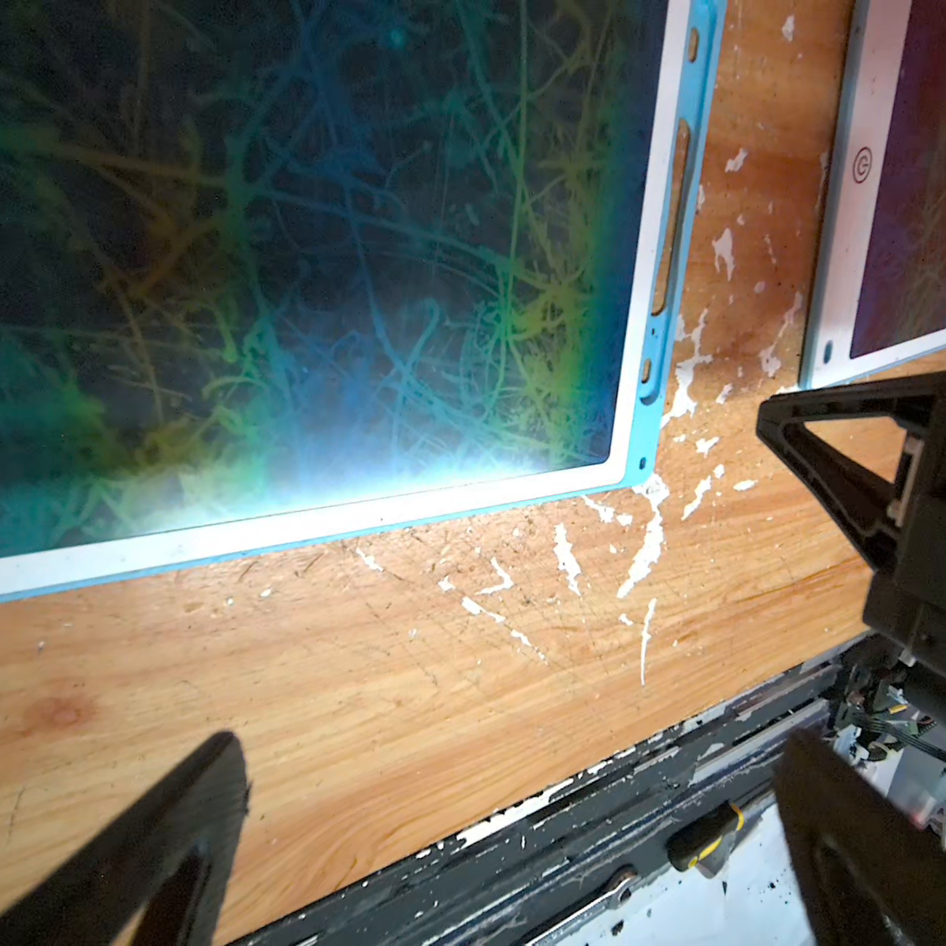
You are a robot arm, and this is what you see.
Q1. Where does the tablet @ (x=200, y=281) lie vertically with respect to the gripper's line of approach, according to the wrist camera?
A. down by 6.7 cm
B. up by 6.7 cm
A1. B. up by 6.7 cm

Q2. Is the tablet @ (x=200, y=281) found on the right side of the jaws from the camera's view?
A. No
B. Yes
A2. A. No

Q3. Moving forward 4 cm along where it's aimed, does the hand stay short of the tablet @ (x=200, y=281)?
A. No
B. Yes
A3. B. Yes

